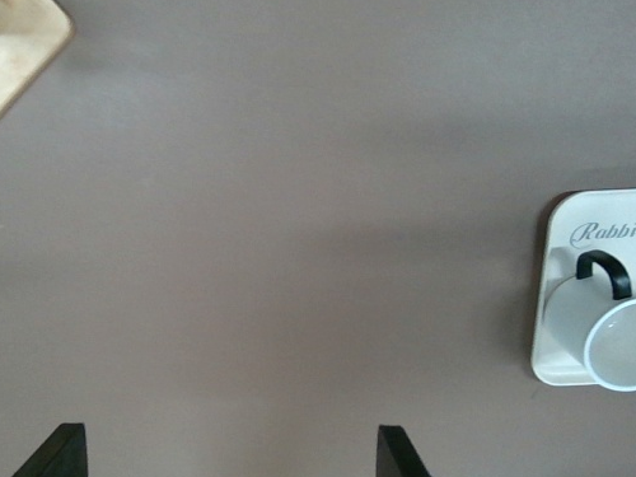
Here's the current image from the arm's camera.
How far in front of the end effector tip, along its axis, is the black handle? Use m. A rough figure will do.
=> Looks like 0.29 m.
The black handle, left or right of the fingertips, and how much? Use m. A rough figure will do.
=> 0.33 m right.
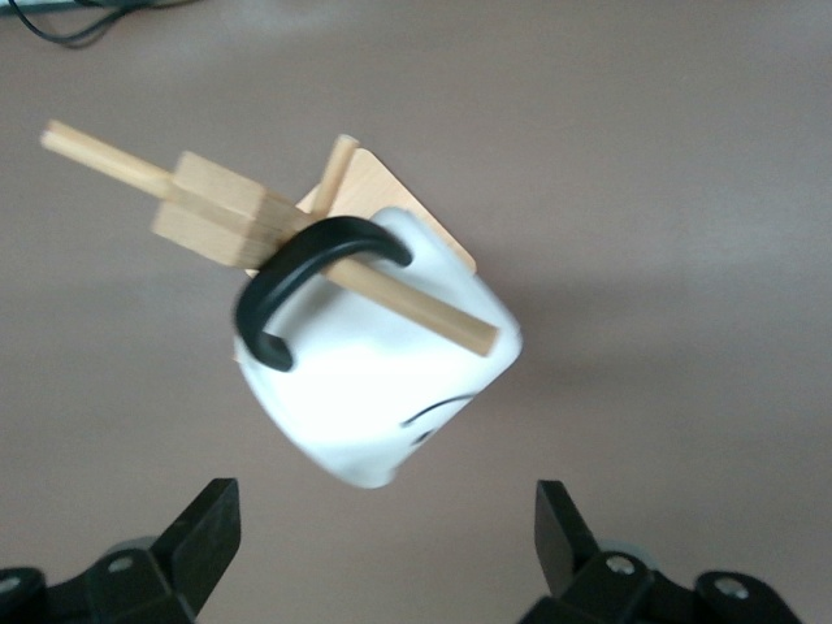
The black handle at (330, 239), left or right of the fingertips, and how much? Use m. A rough figure will do.
=> 0.02 m left.
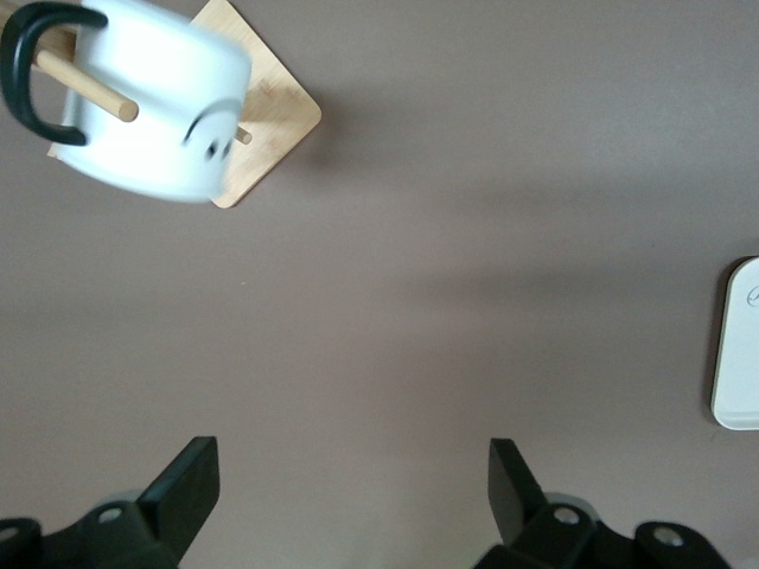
The black handle, left or right of the fingertips, and how much? Use m. A rough figure will do.
=> 0.14 m left.
